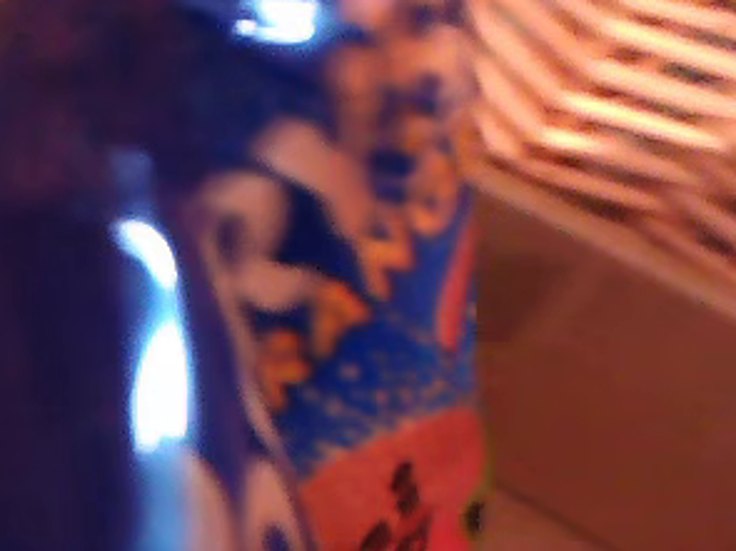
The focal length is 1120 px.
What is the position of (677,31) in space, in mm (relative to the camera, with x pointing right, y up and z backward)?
(36, 29, -142)

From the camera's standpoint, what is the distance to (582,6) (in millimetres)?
144

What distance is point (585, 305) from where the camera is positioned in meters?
0.162

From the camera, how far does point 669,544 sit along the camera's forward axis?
19.0cm

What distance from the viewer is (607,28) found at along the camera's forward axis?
0.144 meters

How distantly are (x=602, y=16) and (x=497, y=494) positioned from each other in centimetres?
9.0

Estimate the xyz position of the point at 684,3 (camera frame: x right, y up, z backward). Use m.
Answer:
(0.036, 0.031, -0.139)

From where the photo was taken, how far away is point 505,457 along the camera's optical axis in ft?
0.632

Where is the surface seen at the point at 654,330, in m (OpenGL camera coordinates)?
(0.039, -0.008, -0.160)

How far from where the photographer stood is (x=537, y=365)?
0.572ft

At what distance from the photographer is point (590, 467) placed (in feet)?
0.608

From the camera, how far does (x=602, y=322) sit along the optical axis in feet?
0.534

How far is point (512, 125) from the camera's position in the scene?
156 mm
